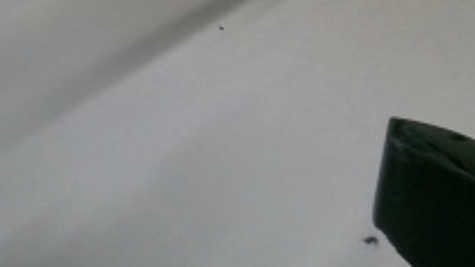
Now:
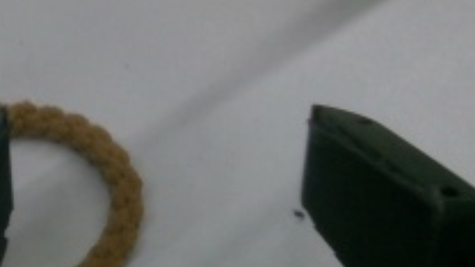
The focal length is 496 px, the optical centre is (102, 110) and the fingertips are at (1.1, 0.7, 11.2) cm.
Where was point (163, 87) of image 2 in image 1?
out of view
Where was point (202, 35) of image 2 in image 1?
[12, 79]
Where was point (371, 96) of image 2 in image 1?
[169, 120]
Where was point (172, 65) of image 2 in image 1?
out of view
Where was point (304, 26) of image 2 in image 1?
[109, 66]
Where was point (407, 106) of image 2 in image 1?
[202, 126]
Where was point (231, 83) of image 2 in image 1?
[38, 119]
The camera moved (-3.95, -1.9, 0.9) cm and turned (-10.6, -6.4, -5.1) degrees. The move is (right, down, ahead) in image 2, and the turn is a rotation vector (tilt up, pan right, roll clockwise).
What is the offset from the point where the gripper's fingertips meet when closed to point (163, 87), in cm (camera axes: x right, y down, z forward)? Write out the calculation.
In image 1: out of view, so can't triangulate
Depth by eye ≈ 14.1 cm
Right of the camera = (x - centre x) · depth / focal length = (163 - 102) · 14.1 / 496 = 1.7 cm
Down from the camera = (y - centre y) · depth / focal length = (87 - 110) · 14.1 / 496 = -0.7 cm
From the fingertips = (right, down, depth) - fingertips = (1.7, -0.7, 14.1) - (1.1, 0.7, 11.2) = (0.6, -1.4, 2.9) cm
Would the fingertips close on that exact spot? no
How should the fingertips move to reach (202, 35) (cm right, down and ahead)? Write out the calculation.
In image 1: (12, 79)
Lens distortion: small
With the camera's turn undone = (12, 79) rotated by (10.6, 6.4, 5.1) degrees = (74, -20)
Disparity in x = 74 - 202 = -128 px
Pixels from centre = 74 - 102 = -28 px
Depth = (focal length · move right - pixels from centre · move ahead) / disparity = (496 · (-3.95) - (-28) · 0.9) / (-128) = (-1959.2 - (-25.2)) / (-128) = -1934 / (-128) = 15.1 cm
Right of the camera = (x - centre x) · depth / focal length = (202 - 102) · 15.1 / 496 = 3.0 cm
Down from the camera = (y - centre y) · depth / focal length = (35 - 110) · 15.1 / 496 = -2.3 cm
From the fingertips = (right, down, depth) - fingertips = (3.0, -2.3, 15.1) - (1.1, 0.7, 11.2) = (1.9, -3.0, 3.9) cm
Would the fingertips close on that exact spot? no
